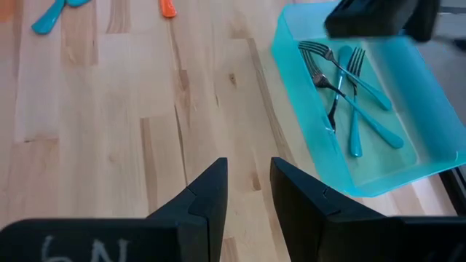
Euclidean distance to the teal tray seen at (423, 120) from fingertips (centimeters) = 35.3
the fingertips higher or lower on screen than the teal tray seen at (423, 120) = lower
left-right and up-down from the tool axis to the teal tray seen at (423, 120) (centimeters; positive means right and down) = (26.6, 5.0)
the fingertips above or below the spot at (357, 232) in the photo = above
